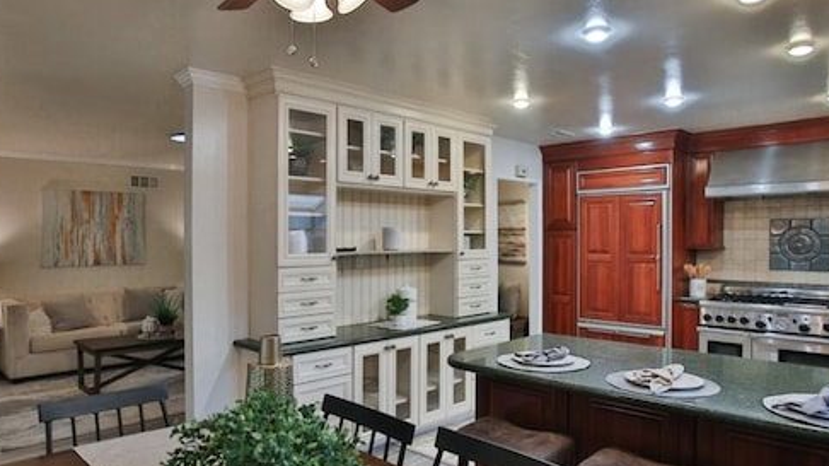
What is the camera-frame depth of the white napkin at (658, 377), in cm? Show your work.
Edge pixels: (626, 379), (684, 369)
Physical size across the view ≈ 22.6 cm
Apparent size = √((684 − 626)² + (379 − 369)²) = 59 px
Focal length ≈ 590 px
Depth = focal length × physical size / apparent size = 590 × 22.6 / 59 = 226.0 cm
